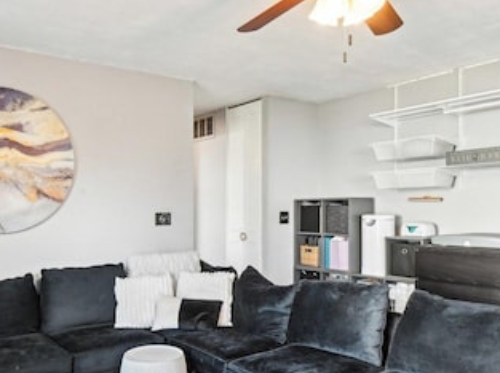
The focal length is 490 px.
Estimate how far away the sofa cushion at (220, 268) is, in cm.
434.4
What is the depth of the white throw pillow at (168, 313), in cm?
362.1
